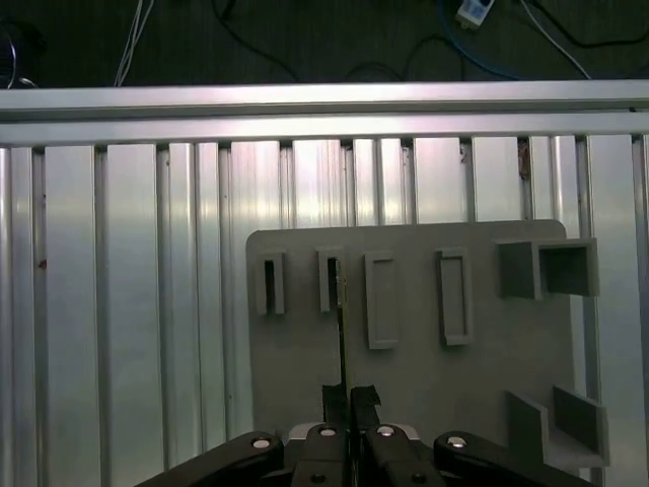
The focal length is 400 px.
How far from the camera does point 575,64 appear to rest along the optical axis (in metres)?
1.136

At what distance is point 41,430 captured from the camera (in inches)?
9.92

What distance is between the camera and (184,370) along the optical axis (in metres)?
0.256

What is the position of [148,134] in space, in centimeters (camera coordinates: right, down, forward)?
(-11.4, -7.4, 25.8)

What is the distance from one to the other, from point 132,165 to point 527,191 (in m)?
0.264

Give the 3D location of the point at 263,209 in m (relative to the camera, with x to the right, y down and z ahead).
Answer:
(-0.040, -0.025, 0.261)

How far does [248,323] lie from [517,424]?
175 millimetres

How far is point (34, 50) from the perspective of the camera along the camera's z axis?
3.575 feet

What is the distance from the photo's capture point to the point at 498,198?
0.871ft

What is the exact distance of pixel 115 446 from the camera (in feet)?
0.828

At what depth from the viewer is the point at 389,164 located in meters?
0.264

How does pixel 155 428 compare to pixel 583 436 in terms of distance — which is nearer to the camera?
pixel 583 436

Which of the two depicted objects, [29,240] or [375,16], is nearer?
[29,240]

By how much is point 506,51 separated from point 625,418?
44.83 inches

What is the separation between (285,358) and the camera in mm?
249

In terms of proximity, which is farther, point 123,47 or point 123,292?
point 123,47

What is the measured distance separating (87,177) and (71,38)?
1142 millimetres
